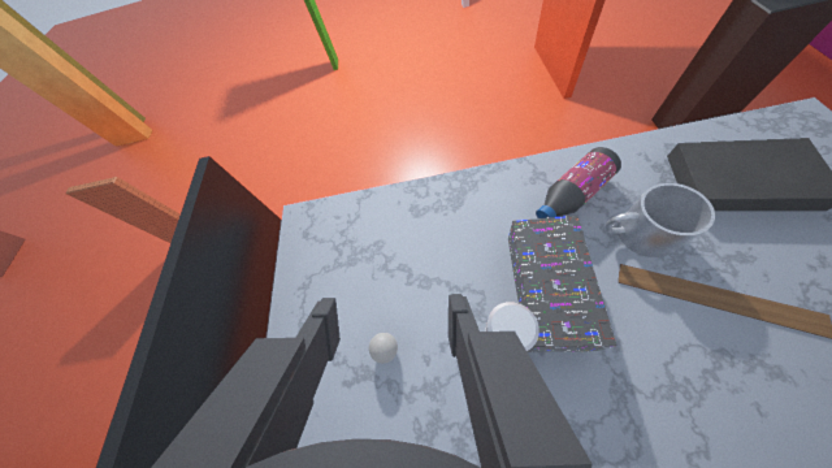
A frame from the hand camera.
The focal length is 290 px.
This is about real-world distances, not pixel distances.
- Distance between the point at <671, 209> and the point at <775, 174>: 16 centimetres
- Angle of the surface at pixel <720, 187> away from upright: 90 deg
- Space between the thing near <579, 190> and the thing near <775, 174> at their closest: 10 centimetres
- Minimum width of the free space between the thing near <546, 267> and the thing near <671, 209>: 5 centimetres
